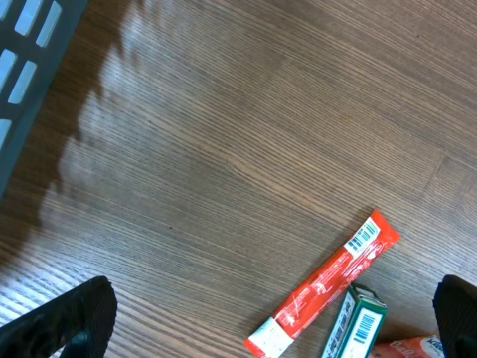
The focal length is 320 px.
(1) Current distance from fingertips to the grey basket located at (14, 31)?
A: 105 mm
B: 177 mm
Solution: B
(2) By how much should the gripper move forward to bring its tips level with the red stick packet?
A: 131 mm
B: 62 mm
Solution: A
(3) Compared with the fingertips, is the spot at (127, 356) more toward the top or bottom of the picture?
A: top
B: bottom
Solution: B
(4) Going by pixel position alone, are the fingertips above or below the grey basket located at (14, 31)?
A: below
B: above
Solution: A
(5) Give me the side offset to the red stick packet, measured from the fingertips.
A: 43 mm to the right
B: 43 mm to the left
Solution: A
